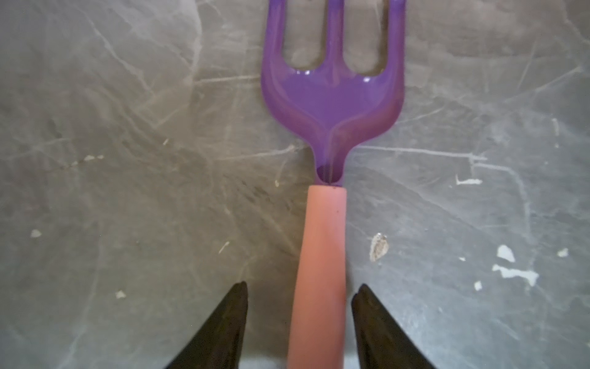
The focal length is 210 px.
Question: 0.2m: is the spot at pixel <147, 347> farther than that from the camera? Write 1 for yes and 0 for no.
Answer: 0

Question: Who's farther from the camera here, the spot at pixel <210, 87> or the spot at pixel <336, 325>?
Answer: spot at pixel <210, 87>

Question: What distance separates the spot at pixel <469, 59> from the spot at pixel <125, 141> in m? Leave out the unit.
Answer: 0.183

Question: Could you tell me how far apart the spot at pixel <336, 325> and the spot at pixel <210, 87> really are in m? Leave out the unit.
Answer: 0.119

